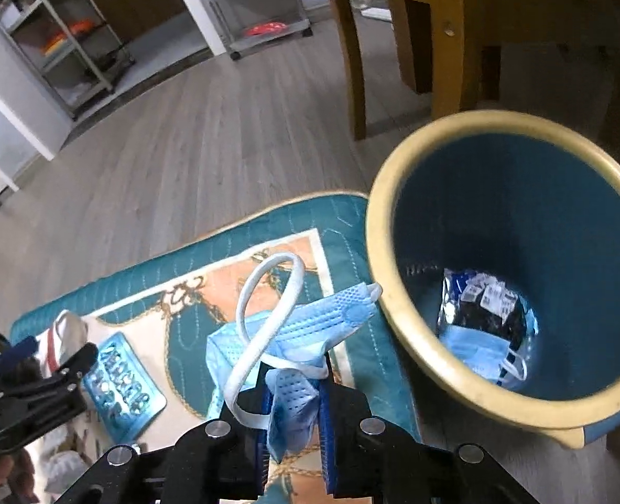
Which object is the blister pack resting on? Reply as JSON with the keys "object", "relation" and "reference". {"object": "blister pack", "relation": "on", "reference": "patterned cushion"}
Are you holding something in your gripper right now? Yes, I am.
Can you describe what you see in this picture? A black gripper holds a crumpled blue face mask above a patterned teal and cream cushion, beside an open round bin with some trash in it, on a grey wood-look floor.
How far is the bin @ (448, 367) from where the picture was taken? Round it. Say it as you would aloud. Six inches
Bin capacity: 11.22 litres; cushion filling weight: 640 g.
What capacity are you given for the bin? The bin's capacity is given as 11.22 litres.
